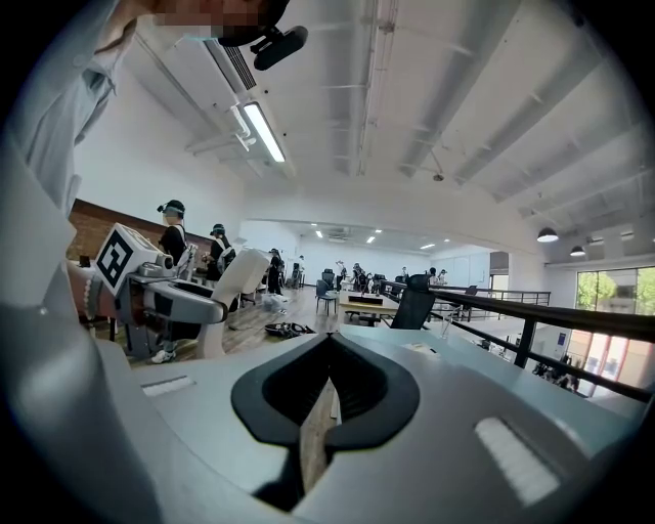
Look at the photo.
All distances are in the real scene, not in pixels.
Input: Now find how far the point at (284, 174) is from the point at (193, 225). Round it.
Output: Roughly 2.3 m in a straight line.
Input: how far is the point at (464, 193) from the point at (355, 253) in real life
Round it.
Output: Roughly 3.6 m.
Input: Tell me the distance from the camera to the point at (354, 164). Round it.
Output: About 2.9 m from the camera.
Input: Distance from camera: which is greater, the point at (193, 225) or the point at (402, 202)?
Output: The more distant is the point at (402, 202).
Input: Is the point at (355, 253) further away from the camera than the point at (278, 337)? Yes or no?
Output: yes
